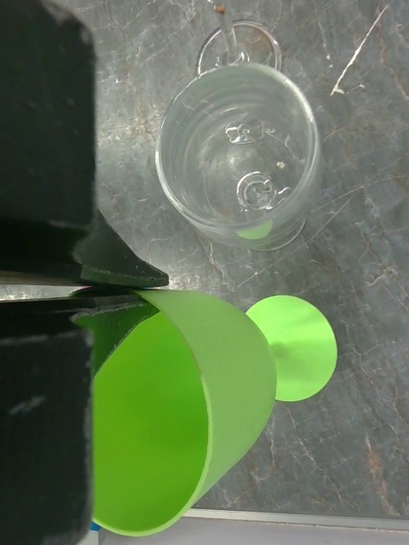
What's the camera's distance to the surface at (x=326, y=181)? around 295 mm
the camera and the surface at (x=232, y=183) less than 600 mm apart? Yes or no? yes
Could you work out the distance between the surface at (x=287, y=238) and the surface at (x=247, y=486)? around 223 mm
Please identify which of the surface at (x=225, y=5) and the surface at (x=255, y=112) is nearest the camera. the surface at (x=255, y=112)
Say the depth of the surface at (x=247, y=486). around 320 mm
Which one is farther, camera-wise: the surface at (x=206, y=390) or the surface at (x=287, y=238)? the surface at (x=287, y=238)
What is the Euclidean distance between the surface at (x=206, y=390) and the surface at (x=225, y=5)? around 321 mm
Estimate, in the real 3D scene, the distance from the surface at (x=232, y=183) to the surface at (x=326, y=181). around 75 mm
